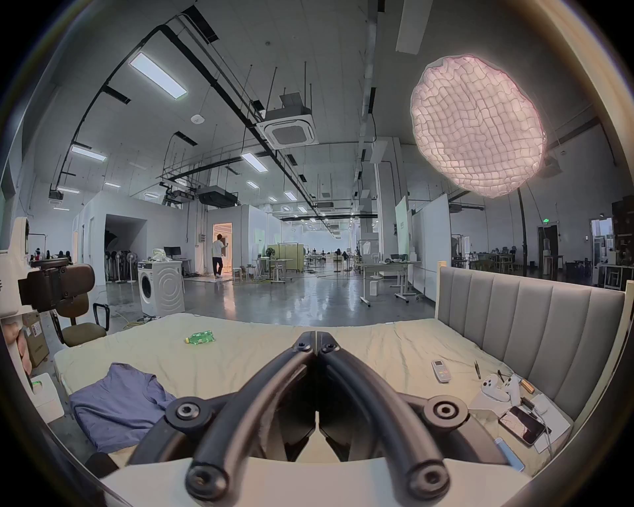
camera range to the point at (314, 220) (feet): 26
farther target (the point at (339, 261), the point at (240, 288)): point at (339, 261)
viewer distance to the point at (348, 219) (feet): 26
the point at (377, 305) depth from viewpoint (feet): 10
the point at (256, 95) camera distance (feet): 12
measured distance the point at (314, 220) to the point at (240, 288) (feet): 14
